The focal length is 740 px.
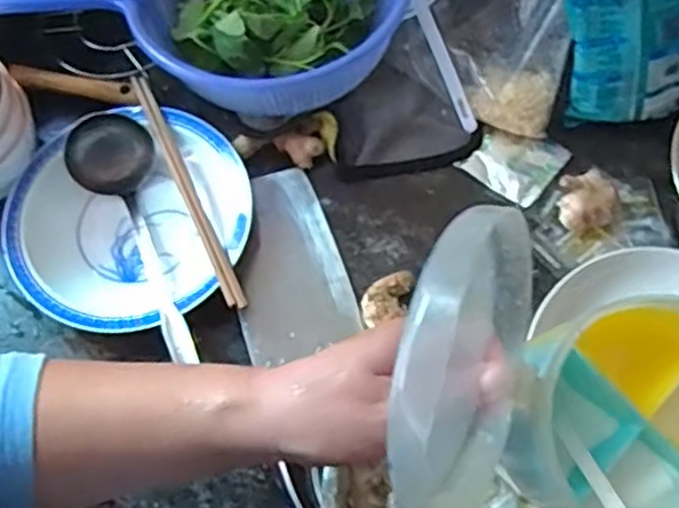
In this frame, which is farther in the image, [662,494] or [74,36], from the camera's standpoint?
[74,36]

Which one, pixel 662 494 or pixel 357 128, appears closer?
pixel 662 494

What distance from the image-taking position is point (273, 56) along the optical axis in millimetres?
644

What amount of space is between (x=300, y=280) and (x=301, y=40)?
207mm

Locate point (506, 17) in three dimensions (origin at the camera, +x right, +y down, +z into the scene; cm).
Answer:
(15.3, -21.6, 67.1)

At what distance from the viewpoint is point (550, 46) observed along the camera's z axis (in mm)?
653

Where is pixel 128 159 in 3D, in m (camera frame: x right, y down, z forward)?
(-0.180, -0.081, 0.635)

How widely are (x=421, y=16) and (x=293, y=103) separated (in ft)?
0.523

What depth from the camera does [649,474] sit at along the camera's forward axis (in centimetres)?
36.2

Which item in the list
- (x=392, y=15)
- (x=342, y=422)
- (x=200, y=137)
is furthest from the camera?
(x=200, y=137)

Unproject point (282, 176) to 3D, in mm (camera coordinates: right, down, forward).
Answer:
(-50, -69, 660)

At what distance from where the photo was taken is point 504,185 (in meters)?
0.651

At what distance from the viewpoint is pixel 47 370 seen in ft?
1.215

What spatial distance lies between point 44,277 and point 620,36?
51.1 cm

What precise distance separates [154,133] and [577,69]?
37.2cm

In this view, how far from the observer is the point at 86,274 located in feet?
2.039

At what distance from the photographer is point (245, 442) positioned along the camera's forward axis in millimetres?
337

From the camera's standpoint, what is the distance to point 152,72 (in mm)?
686

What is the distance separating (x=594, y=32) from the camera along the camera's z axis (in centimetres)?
60.3

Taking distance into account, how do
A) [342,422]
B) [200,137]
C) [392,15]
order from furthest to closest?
[200,137] > [392,15] > [342,422]

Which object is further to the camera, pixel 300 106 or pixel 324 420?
pixel 300 106

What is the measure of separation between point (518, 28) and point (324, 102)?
18.9 centimetres

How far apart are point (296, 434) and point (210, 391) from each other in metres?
0.046
